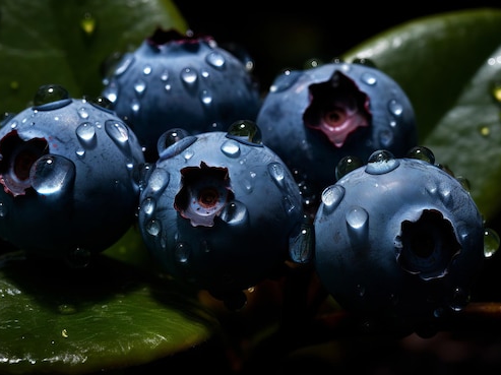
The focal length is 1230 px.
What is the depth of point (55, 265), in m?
0.117
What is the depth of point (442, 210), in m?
0.102
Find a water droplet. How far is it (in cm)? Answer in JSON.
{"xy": [302, 243], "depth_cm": 10.7}
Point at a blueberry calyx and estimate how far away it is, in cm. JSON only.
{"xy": [336, 108], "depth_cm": 11.8}
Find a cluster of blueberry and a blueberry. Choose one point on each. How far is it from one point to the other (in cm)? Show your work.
Cluster of blueberry: at (240, 180), depth ≈ 10.4 cm
Blueberry: at (220, 209), depth ≈ 10.3 cm
Difference across the image ≈ 0.3 cm
Depth difference = 10.4 − 10.3 = 0.1 cm
Straight-line distance = √(difference across the image² + depth difference²) = √(0.3² + 0.1²) = 0.3 cm
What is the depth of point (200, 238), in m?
0.104
